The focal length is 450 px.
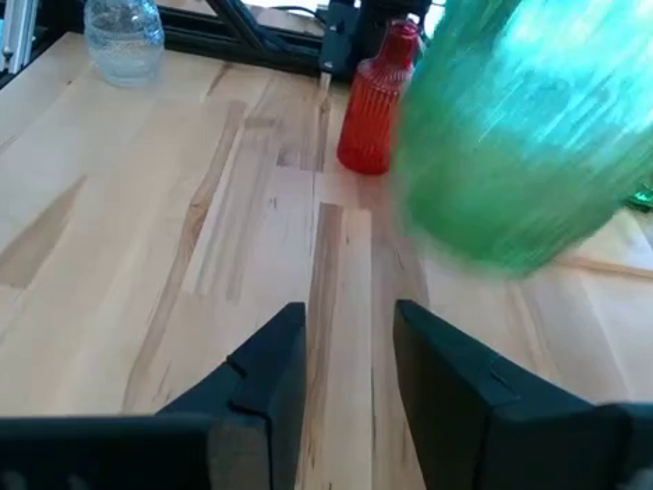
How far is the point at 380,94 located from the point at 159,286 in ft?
0.761

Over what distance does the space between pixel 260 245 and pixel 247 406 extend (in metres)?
0.289

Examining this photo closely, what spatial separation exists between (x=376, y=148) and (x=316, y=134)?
78 mm

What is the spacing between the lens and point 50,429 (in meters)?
0.034

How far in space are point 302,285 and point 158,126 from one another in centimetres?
22.4

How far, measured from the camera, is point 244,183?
1.278ft

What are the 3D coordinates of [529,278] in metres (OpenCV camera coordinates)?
(0.164, 0.027, 0.372)

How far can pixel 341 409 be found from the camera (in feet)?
0.877

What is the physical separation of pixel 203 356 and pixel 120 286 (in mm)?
77

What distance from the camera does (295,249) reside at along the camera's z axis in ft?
1.141

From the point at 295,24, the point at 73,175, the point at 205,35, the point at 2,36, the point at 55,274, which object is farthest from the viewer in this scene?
the point at 295,24

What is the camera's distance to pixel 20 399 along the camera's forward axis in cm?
23.6

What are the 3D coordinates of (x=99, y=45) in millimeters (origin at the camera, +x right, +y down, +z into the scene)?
(-219, -193, 425)

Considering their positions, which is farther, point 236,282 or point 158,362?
point 236,282

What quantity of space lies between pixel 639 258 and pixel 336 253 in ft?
0.895

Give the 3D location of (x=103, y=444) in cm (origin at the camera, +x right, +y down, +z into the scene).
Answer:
(-1.7, 1.5, 3.4)

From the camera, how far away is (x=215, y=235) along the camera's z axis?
343mm

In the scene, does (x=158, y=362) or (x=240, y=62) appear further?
(x=240, y=62)

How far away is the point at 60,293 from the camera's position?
28.4 centimetres

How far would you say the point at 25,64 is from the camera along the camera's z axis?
0.455 meters

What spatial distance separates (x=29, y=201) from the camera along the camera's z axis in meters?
0.332

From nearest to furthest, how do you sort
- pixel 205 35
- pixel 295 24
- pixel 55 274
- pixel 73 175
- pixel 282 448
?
pixel 282 448, pixel 55 274, pixel 73 175, pixel 205 35, pixel 295 24
